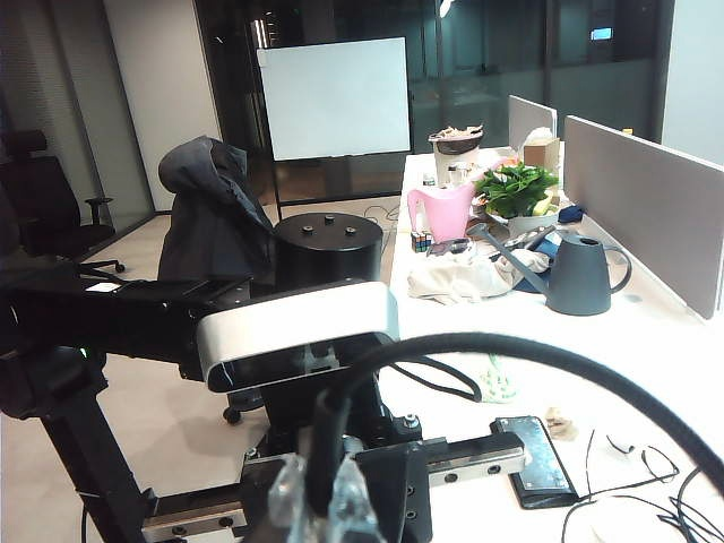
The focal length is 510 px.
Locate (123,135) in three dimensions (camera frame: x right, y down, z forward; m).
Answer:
(-2.476, -1.363, 5.235)

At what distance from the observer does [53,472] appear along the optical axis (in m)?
2.110

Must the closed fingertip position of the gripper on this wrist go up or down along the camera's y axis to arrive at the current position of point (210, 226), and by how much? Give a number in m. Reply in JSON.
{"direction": "up", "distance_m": 0.171}

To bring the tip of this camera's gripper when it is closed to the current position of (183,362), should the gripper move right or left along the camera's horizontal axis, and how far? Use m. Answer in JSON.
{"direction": "left", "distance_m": 0.116}

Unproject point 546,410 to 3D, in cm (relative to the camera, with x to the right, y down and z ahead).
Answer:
(31.4, 24.7, 91.0)

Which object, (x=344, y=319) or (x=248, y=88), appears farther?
(x=248, y=88)

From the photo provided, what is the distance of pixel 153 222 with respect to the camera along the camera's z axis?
557.8 cm

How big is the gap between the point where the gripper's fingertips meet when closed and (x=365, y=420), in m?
0.161

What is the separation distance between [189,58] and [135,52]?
0.549 m

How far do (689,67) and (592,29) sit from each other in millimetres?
907

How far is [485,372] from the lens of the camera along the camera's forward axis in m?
0.942

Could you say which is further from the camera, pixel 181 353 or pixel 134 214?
pixel 134 214

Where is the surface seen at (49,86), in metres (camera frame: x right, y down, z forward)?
(-2.624, -1.506, 4.238)

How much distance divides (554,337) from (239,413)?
1.525 m

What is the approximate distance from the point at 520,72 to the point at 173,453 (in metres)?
4.014

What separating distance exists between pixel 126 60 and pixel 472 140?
4.216m

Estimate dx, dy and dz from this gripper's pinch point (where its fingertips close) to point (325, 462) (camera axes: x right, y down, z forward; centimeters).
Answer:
(0.1, 0.0, 0.3)

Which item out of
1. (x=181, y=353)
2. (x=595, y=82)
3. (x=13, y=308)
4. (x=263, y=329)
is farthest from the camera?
(x=595, y=82)

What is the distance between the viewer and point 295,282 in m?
0.274

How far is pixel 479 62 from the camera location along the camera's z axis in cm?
448.2

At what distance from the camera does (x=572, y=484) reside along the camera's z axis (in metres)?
0.731

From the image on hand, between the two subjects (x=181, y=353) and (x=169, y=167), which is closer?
(x=181, y=353)

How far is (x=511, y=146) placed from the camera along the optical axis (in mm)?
3209

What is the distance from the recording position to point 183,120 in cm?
528.0

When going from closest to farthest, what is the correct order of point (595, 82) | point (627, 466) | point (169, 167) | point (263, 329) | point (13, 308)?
point (263, 329)
point (13, 308)
point (627, 466)
point (169, 167)
point (595, 82)

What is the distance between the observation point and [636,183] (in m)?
1.450

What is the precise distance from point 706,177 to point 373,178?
4061 mm
